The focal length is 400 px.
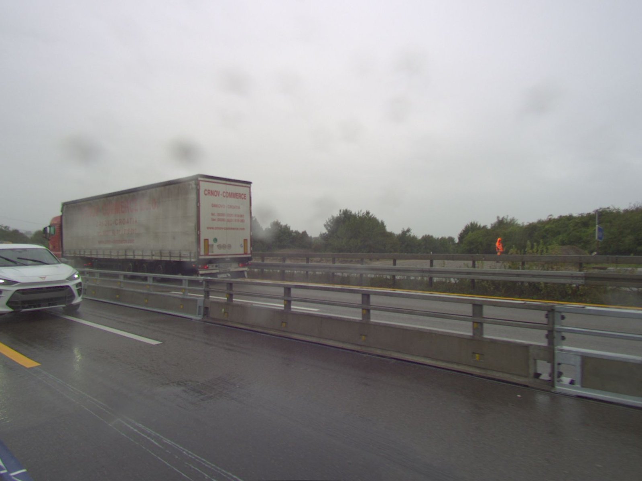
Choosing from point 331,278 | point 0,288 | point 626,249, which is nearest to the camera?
point 0,288

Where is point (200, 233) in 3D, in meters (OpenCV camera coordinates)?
(-4.28, -0.26, 14.00)

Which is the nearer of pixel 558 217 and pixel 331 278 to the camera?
pixel 331 278

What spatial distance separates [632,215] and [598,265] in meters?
41.2

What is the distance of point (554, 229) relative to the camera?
49280 millimetres

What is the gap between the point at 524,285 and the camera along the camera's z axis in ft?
37.0

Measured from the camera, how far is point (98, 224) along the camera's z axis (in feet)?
63.9

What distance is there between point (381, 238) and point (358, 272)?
52296mm

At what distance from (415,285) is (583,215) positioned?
146 feet

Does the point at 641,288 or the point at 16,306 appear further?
the point at 641,288

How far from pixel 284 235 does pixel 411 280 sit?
15.7 ft

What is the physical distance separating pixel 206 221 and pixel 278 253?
2.93 m

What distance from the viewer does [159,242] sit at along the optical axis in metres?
15.8

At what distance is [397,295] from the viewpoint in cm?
1144

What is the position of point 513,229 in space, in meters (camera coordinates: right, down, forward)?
(26.46, -1.54, 56.46)

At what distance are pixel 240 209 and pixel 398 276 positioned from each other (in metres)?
5.76

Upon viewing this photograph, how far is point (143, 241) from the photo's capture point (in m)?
16.6

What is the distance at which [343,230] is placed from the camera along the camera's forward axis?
218 feet

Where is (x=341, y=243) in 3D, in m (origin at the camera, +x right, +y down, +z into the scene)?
(3.24, 0.50, 65.03)

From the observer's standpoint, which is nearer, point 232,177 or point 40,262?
point 40,262

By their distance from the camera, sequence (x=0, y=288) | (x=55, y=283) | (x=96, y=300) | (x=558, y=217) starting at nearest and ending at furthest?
(x=0, y=288) < (x=55, y=283) < (x=96, y=300) < (x=558, y=217)

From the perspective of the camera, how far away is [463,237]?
77205 millimetres

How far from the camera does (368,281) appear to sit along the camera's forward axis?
14.8 m
